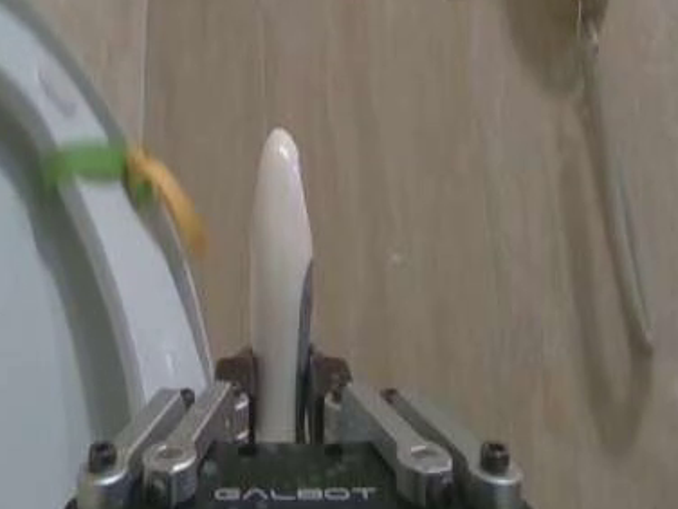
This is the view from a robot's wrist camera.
Query: At what distance from the camera does the surface at (413, 112) appear (cm)? Tell me briefly.
Result: Close to 79.7 centimeters.
Query: Could you check which is nearer to the camera, the surface at (159, 130) or the surface at (26, 56)? Tell me briefly.
Result: The surface at (26, 56), it seems.
Query: Let me know the depth of the surface at (568, 313). Answer in cm. Answer in a sentence.
Result: It's about 68.5 centimeters away.
Query: Distance of the surface at (413, 363) from the lens (cm)? Tell me briefly.
Result: About 74.3 centimeters.
Query: So how far away from us is the surface at (496, 145) in this picture (cm)? Tell me briefly.
Result: About 74.6 centimeters from the camera.
Query: Kindly provide the distance between the surface at (413, 363) and the surface at (568, 313). Answer in cm. Tell me briefly.
Result: Somewhere around 17.9 centimeters.
